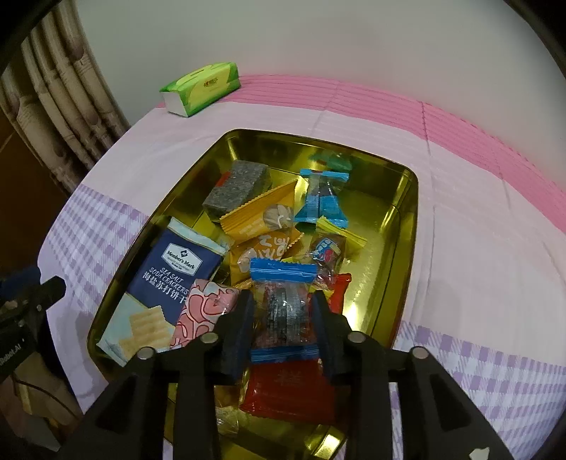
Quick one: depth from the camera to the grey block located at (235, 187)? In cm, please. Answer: I'd say 18.0 centimeters.
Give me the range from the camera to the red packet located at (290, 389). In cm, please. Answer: 11.4 centimeters from the camera.
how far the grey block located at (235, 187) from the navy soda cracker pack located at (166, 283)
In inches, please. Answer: Somewhere around 3.8 inches.
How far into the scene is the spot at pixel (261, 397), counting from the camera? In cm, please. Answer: Roughly 11.4 centimeters.
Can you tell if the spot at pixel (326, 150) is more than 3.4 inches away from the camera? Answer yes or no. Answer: yes
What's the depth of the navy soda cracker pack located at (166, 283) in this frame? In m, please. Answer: Somewhere near 0.133 meters.
